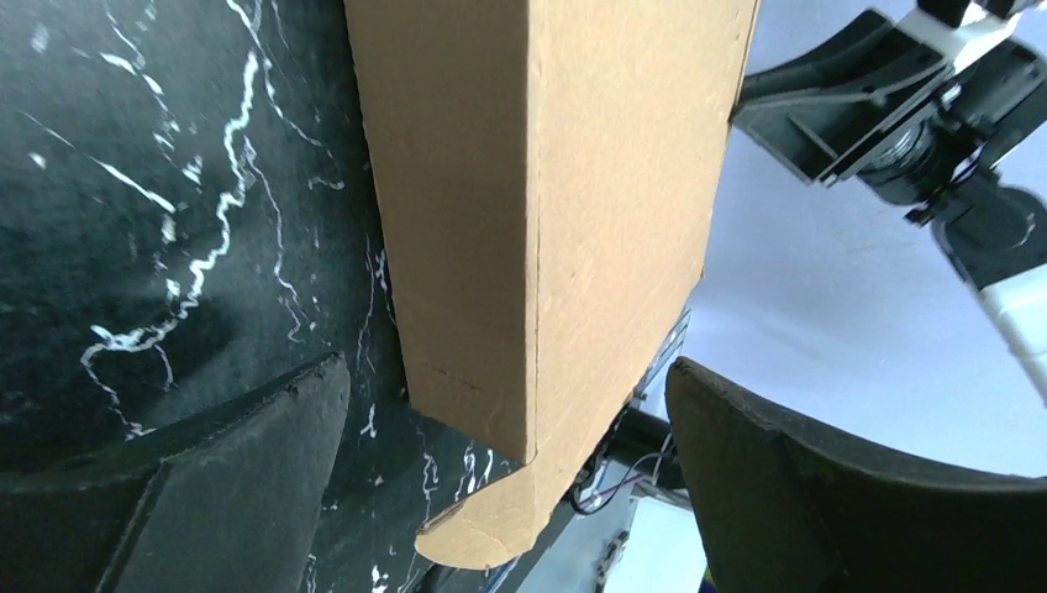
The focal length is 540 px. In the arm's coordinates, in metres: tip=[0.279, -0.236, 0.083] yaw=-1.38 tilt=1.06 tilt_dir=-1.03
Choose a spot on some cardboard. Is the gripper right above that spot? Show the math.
Cardboard: at (547, 104)
Spot straight below the gripper: (332, 298)
Gap right in the picture ≈ 0.029 m
Gap up in the picture ≈ 0.064 m
Picture right, in the arm's axes = (cos(yaw), sin(yaw)) = (cos(-1.38), sin(-1.38)) = (0.190, -0.982)
Picture up, in the arm's axes = (-sin(yaw), cos(yaw)) = (0.982, 0.190)
Move = gap right · picture right + gap up · picture up = 0.029 · (0.190, -0.982) + 0.064 · (0.982, 0.190) = (0.068, -0.016) m
Goal = tip + move = (0.279, -0.236) + (0.068, -0.016) = (0.347, -0.252) m
Length of the move = √(0.068² + (-0.016)²) = 0.070 m
Lined up (within 0.02 m)? 0.070 ≥ 0.02, so no
